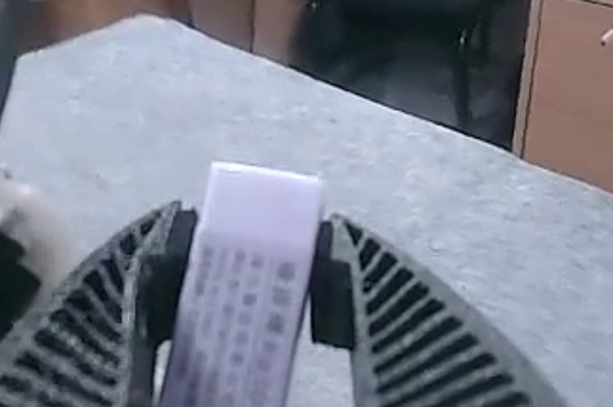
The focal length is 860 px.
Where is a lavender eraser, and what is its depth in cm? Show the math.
Pixel: (227, 360)
Edges: (169, 357), (290, 382)
Size in the image = sqrt((290 - 169)**2 + (382 - 357)**2) = 124 px
True size ~ 1.7 cm
Distance = focal length * true size / size in the image = 860 * 1.7 / 124 = 11.8 cm
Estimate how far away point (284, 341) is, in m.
0.119
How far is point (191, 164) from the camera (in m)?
0.477
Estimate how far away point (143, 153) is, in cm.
48.4
